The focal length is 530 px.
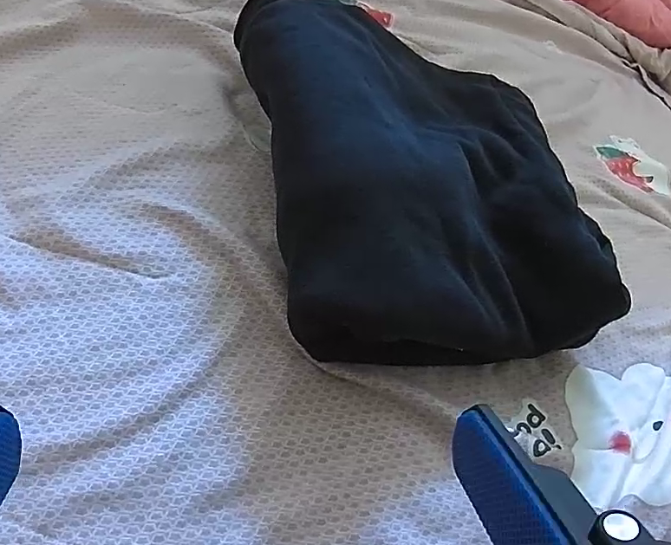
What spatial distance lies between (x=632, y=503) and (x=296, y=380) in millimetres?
193

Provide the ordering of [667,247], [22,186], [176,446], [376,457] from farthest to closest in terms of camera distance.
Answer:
[667,247] > [22,186] > [376,457] > [176,446]

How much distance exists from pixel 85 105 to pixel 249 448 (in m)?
0.23

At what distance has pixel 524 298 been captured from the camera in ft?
0.85

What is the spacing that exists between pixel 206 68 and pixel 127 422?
255mm

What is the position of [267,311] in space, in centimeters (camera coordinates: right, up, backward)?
(-3.1, -1.8, -24.2)

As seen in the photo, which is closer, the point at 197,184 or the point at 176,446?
the point at 176,446

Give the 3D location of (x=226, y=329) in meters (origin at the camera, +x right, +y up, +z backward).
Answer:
(-0.048, -0.025, -0.231)

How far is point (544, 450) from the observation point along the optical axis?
246 mm

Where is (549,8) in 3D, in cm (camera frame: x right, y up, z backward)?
(28.6, 32.7, -58.4)

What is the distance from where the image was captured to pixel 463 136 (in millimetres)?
281

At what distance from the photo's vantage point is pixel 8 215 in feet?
0.76

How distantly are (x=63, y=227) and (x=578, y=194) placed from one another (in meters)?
0.37

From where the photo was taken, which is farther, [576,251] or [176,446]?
[576,251]

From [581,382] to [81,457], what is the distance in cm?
26.0

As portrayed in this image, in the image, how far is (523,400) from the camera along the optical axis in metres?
0.27

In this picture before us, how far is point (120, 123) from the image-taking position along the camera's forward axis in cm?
29.2

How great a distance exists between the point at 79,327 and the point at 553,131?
415mm

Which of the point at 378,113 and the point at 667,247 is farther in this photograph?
the point at 667,247

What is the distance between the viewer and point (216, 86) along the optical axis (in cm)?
33.5

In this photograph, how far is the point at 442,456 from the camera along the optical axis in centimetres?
22.6

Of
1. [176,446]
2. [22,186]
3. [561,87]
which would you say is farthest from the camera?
[561,87]

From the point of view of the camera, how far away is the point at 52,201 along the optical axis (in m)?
0.24
